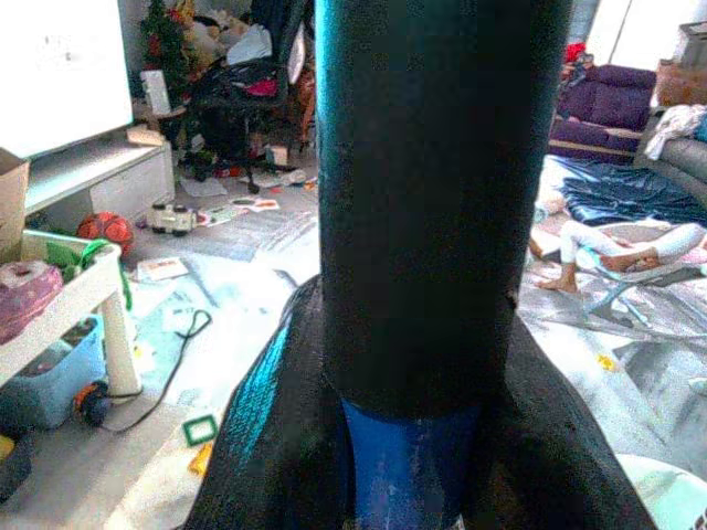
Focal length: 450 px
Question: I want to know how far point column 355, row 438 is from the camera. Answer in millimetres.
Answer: 62 millimetres.

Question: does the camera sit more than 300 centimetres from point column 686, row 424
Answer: No.

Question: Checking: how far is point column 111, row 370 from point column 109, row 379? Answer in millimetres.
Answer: 26 millimetres.

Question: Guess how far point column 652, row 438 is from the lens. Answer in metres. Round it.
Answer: 1.18 metres.

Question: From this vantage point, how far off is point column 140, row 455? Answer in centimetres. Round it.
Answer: 98 centimetres.

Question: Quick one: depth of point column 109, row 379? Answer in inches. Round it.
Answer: 42 inches.

